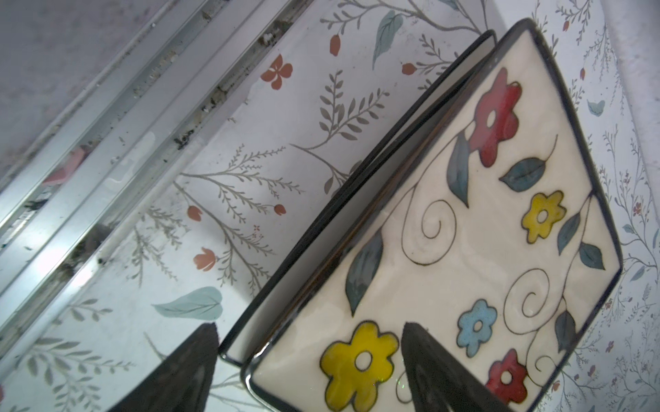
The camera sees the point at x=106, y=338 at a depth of 11.8 centimeters.
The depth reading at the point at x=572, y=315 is 17.7 centimeters.
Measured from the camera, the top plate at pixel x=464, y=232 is 13.4 centimeters away.
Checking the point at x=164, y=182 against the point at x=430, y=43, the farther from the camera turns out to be the point at x=430, y=43.
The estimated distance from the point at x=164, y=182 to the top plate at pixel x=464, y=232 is 16.5 centimeters.
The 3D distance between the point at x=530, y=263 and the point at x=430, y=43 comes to 15.4 centimeters.
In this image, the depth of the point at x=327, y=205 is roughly 14.1 centimeters.
